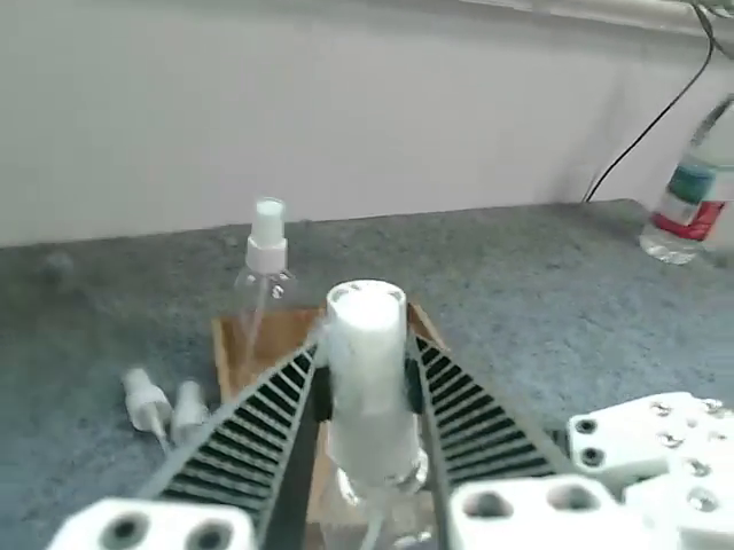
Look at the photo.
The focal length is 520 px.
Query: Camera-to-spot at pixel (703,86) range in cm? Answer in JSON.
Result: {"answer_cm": 77.7}
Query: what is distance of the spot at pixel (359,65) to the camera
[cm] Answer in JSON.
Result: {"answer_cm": 57.7}
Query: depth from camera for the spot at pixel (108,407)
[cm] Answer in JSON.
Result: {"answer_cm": 37.1}
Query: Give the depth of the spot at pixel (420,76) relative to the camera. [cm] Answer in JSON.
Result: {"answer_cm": 61.1}
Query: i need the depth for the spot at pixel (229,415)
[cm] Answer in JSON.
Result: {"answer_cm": 10.1}
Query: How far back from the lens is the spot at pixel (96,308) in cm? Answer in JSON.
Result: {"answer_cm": 45.0}
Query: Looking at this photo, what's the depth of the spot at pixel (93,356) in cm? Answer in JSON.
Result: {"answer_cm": 40.6}
